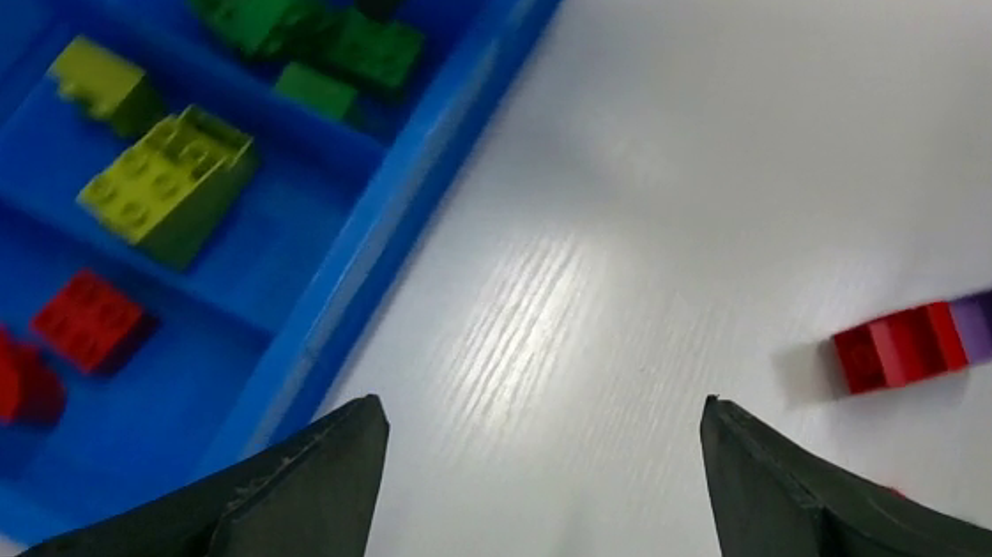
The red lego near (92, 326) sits 27.9 cm from the camera.
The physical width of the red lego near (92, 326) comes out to 3.6 cm.
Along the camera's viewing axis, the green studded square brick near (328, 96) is 30.0 cm out.
